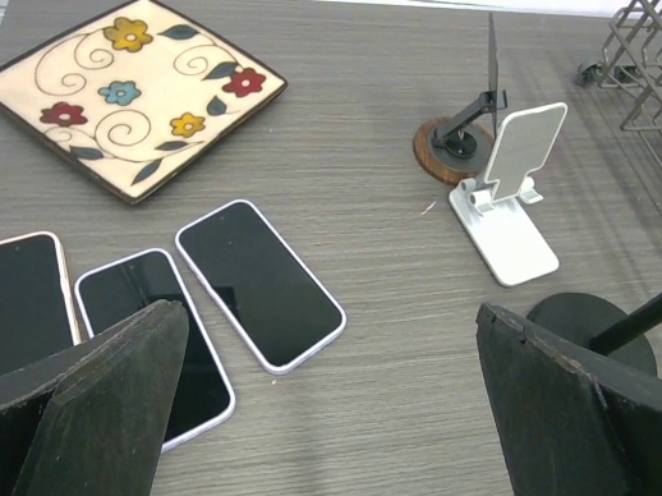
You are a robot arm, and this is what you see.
(1) Holding the gripper still, which way must the black phone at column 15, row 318 be shifted, right or left as the camera sees it, to end up at the gripper?
[a] left [b] right
Solution: [b] right
(2) Would the floral tile at column 134, row 91 be on the right or left hand side of a person looking over the camera's shoulder?
[a] right [b] left
Solution: [b] left
(3) A crop window starts centred on the image; to bring it closer to the black phone, should it slide left or right?
[a] left [b] right
Solution: [a] left
(4) Would the phone stand at column 492, row 216 sit on the left once the photo is rotated through 180 degrees?
[a] no [b] yes
Solution: [b] yes
(5) From the camera's view, which way would the floral tile at column 134, row 91 have to be slid to move it toward the gripper, right or left?
[a] right [b] left
Solution: [a] right
